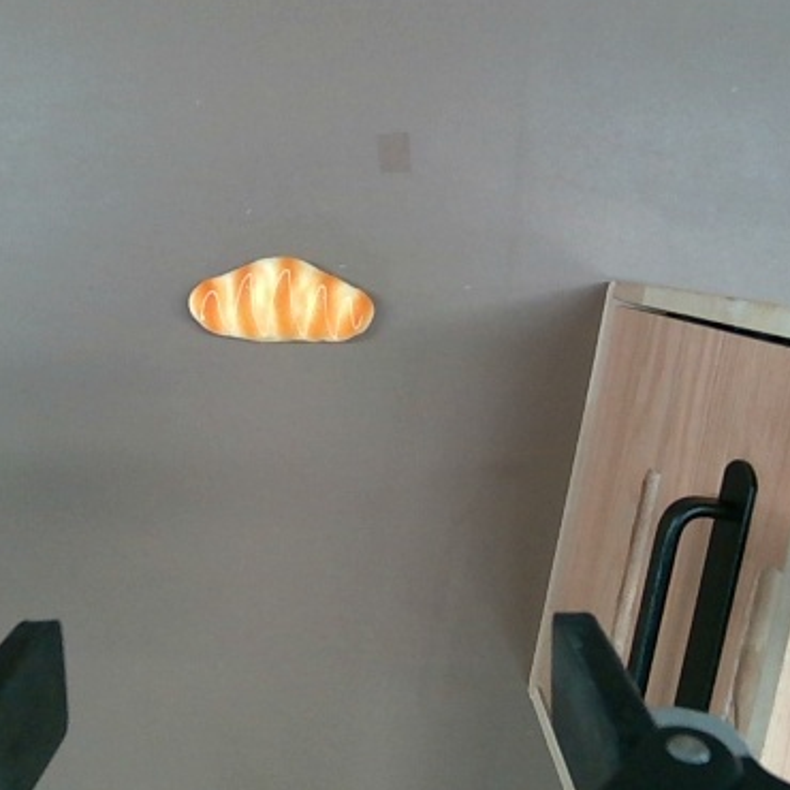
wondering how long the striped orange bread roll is 13.5 centimeters
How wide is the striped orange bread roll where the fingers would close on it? 6.3 centimeters
